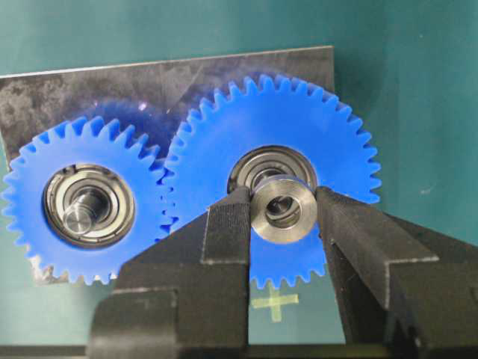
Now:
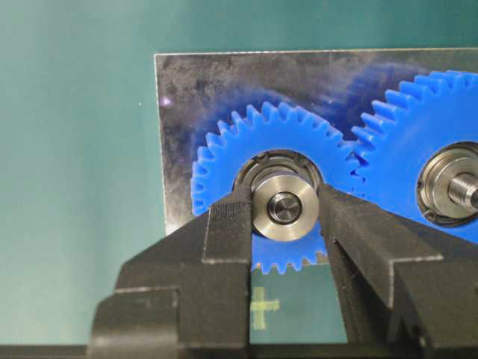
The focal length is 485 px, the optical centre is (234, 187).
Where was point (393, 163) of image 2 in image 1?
[197, 170]
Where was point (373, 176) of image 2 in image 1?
[180, 184]
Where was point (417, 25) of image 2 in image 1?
[266, 29]
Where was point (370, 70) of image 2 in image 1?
[203, 78]
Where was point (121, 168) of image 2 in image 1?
out of view
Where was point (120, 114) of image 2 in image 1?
out of view
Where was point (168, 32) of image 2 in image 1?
[18, 54]
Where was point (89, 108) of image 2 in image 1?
out of view
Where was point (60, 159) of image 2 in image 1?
out of view
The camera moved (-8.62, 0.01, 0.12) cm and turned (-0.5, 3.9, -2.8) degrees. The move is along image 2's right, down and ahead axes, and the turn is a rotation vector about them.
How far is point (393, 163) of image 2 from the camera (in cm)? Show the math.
Match in image 1: (197, 170)
Lens distortion: small
Without the rotation = (197, 170) rotated by (0.5, -3.9, 2.8) degrees = (165, 163)
Parallax in x = 165 - 393 = -228 px
Pixels from centre = 165 - 234 = -69 px
Depth = (focal length × move right - pixels from centre × move ahead) / parallax = (485 × (-8.62) - (-69) × 0.12) / (-228) = (-4180.7 - (-8.28)) / (-228) = -4172.42 / (-228) = 18.3 cm
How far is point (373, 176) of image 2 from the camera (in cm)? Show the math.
Match in image 1: (180, 184)
Lens distortion: small
Without the rotation = (180, 184) rotated by (0.5, -3.9, 2.8) degrees = (147, 176)
Parallax in x = 147 - 373 = -226 px
Pixels from centre = 147 - 234 = -87 px
Depth = (focal length × move right - pixels from centre × move ahead) / parallax = (485 × (-8.62) - (-87) × 0.12) / (-226) = (-4180.7 - (-10.44)) / (-226) = -4170.26 / (-226) = 18.5 cm
